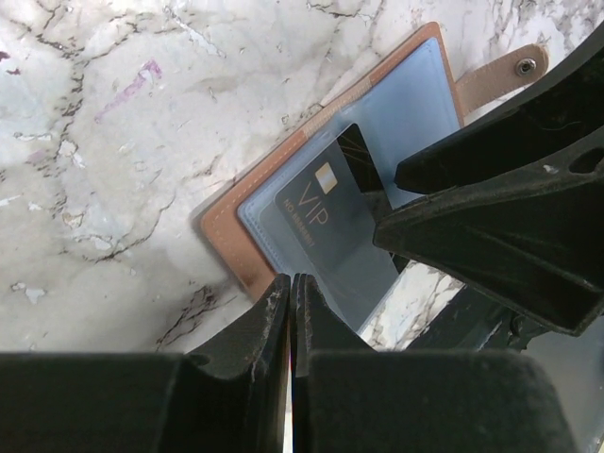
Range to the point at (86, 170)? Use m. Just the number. 0.125
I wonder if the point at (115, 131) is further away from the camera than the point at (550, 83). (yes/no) No.
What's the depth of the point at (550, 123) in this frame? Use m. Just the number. 0.156
